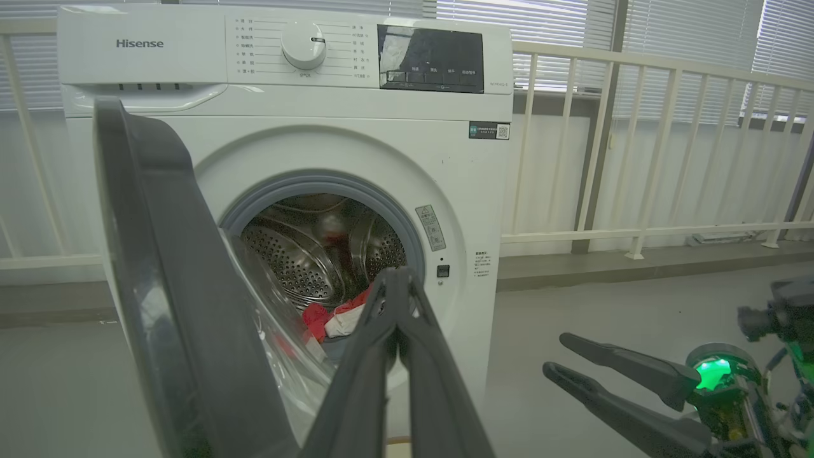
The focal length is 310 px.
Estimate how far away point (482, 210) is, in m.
0.491
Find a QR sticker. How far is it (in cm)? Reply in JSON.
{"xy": [501, 126], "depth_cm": 46.4}
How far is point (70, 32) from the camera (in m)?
0.340
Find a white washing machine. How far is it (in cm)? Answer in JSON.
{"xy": [334, 110], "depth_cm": 41.4}
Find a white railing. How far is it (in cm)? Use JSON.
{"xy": [679, 67], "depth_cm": 130.1}
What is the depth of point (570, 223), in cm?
160.7
